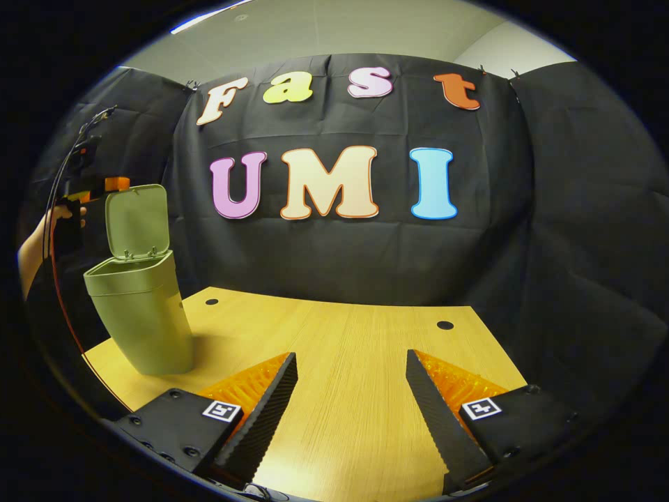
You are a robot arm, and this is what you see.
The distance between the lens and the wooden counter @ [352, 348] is 51 centimeters.
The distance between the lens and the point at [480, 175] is 64 centimeters.
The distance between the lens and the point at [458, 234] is 69 centimeters.
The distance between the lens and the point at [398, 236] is 74 centimeters.
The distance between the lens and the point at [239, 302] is 78 centimeters.
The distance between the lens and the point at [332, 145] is 75 centimeters.
